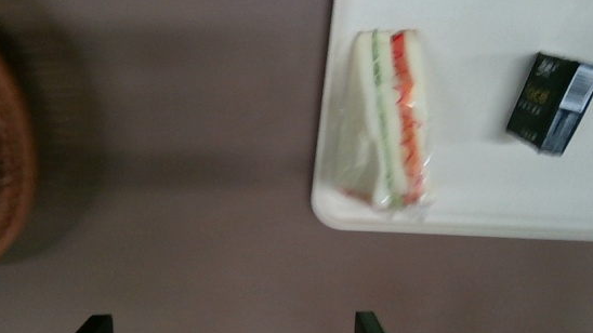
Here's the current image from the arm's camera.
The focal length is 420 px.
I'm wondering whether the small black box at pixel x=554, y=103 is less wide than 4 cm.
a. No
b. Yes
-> a
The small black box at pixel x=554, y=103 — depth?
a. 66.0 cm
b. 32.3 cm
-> b
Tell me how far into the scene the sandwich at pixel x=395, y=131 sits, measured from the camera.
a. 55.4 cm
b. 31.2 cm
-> b
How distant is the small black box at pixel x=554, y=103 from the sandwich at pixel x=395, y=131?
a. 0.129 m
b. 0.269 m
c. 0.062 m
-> a
